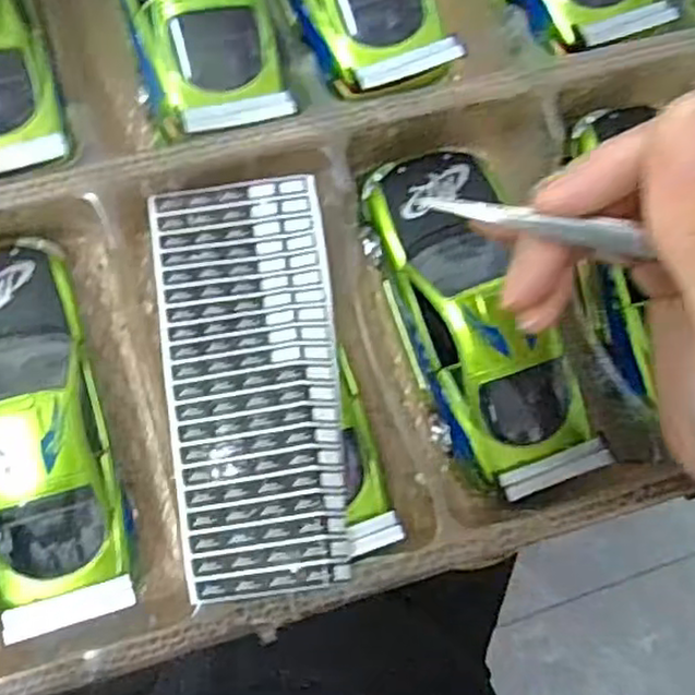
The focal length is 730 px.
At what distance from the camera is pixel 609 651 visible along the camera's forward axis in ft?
3.544

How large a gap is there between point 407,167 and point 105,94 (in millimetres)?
121

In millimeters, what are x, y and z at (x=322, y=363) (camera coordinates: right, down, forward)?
(-10, 5, 246)

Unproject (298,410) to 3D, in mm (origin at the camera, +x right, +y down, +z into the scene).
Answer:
(-17, 20, 236)

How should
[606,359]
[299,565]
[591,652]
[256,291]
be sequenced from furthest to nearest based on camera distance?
[591,652], [606,359], [256,291], [299,565]

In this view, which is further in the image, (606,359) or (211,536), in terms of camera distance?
(606,359)

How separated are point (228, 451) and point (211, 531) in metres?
0.026

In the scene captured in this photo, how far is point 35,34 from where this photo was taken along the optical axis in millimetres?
249

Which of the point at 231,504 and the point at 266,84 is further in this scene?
the point at 266,84

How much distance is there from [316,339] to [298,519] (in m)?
0.060

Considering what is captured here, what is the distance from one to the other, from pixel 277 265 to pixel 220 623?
0.394 feet

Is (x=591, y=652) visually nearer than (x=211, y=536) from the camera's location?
No

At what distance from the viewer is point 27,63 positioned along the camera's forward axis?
0.240 meters

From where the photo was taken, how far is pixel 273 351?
9.55 inches

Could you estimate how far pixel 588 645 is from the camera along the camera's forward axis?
1085 mm

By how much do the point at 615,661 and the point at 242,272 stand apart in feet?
3.360

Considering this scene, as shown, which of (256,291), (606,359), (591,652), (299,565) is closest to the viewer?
(299,565)

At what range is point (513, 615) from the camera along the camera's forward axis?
43.13 inches

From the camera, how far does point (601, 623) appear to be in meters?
1.080

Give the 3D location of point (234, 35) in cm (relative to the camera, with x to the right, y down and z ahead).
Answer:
(-4.3, -11.3, 26.2)

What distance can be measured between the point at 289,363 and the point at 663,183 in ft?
0.388

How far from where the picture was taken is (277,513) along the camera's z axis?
0.744 ft

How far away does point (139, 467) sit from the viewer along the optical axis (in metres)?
0.267
